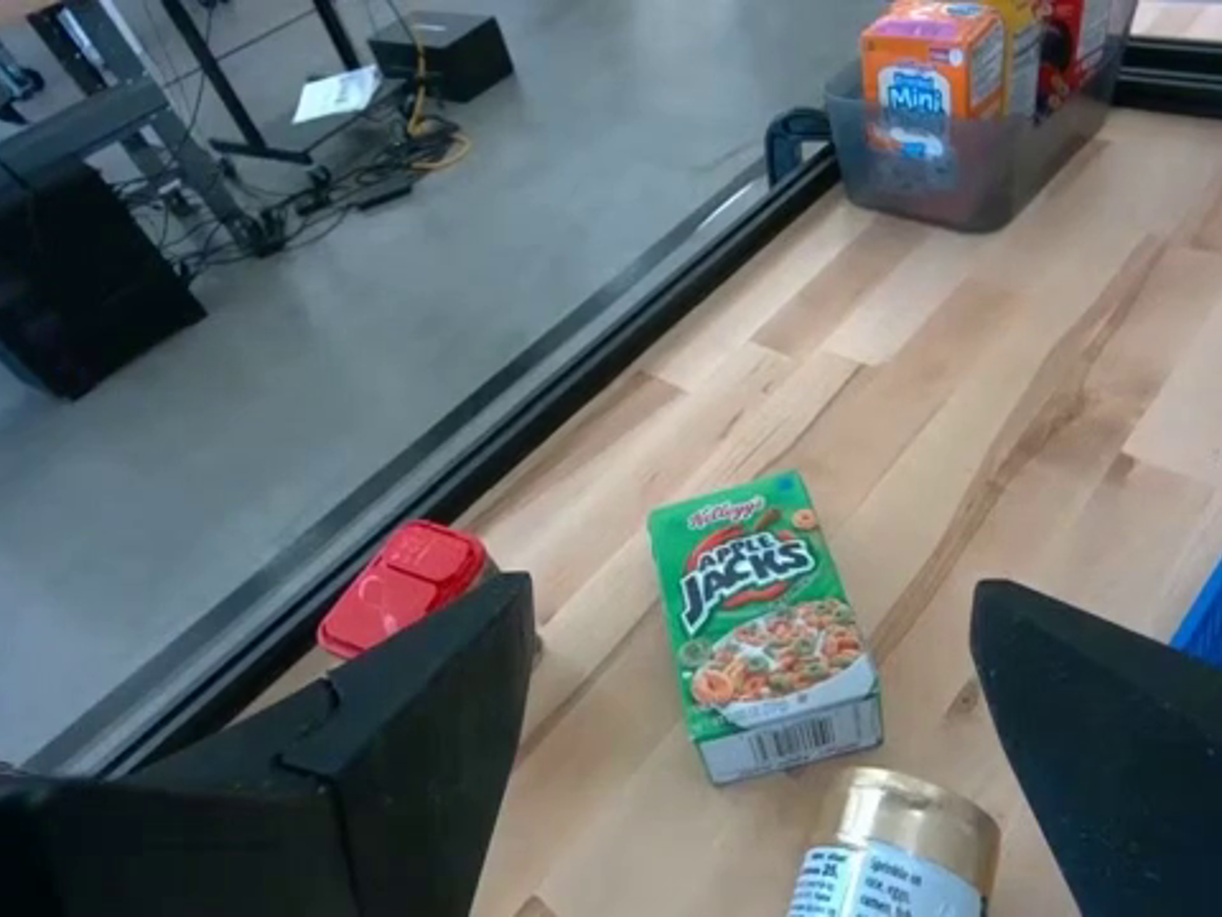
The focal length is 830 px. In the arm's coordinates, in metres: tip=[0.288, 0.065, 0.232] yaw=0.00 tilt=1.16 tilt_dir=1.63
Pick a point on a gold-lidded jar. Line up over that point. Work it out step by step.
Gold-lidded jar: pixel (892, 854)
Going straight down, the gripper lands: below the image
Offset right in the image: about 0.030 m
Offset up in the image: about 0.034 m
Image right, in the arm's axes = (cos(yaw), sin(yaw)) = (cos(0.00), sin(0.00)) = (1.000, 0.000)
Image up, in the arm's axes = (-sin(yaw), cos(yaw)) = (0.000, 1.000)
Move = offset right * image right + offset up * image up = 0.030 * (1.000, 0.000) + 0.034 * (0.000, 1.000) = (0.030, 0.034) m
Target = tip + move = (0.288, 0.065) + (0.030, 0.034) = (0.318, 0.099) m
Length of the move = sqrt(0.030^2 + 0.034^2) = 0.045 m
Lined up before the move (within 0.02 m)? 0.045 >= 0.02, so no
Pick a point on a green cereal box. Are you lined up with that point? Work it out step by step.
Green cereal box: pixel (765, 625)
Going straight down, the gripper lands: below the image
Offset right in the image: about -0.004 m
Offset up in the image: about 0.132 m
Image right, in the arm's axes = (cos(yaw), sin(yaw)) = (cos(0.00), sin(0.00)) = (1.000, 0.000)
Image up, in the arm's axes = (-sin(yaw), cos(yaw)) = (0.000, 1.000)
Move = offset right * image right + offset up * image up = -0.004 * (1.000, 0.000) + 0.132 * (0.000, 1.000) = (-0.004, 0.132) m
Target = tip + move = (0.288, 0.065) + (-0.004, 0.132) = (0.284, 0.197) m
Length of the move = sqrt((-0.004)^2 + 0.132^2) = 0.132 m
Lined up (within 0.02 m)? 0.132 >= 0.02, so no
